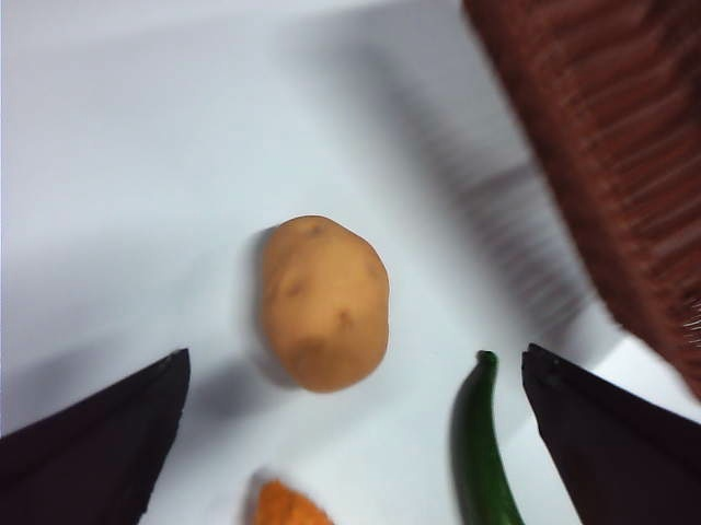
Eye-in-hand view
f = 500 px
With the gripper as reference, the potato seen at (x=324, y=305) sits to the left.
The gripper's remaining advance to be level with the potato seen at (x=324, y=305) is 9 centimetres.
